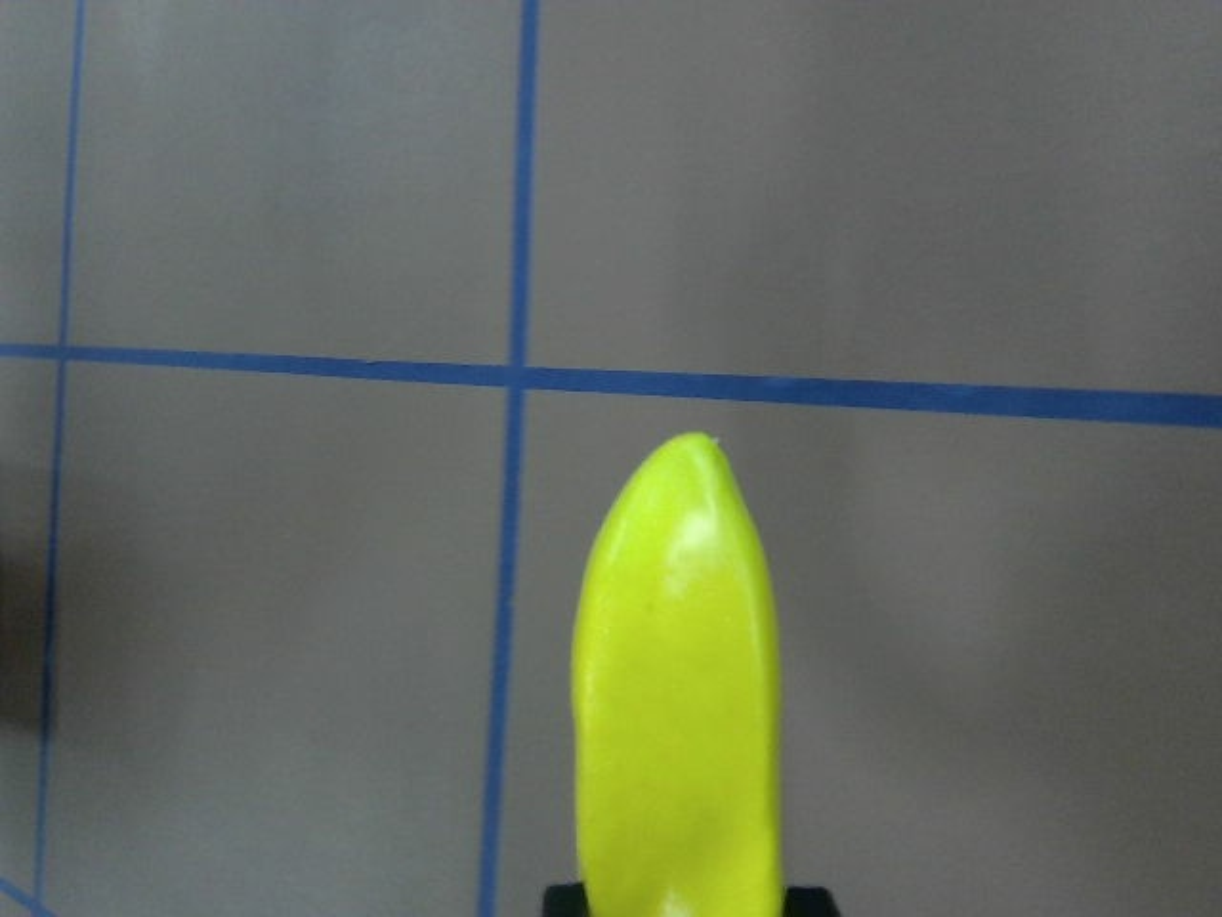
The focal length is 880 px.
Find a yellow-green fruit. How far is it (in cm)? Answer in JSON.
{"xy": [676, 673], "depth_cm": 13.9}
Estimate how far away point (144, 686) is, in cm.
56.0
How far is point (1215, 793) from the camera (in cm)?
26.6
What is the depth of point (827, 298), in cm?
33.0
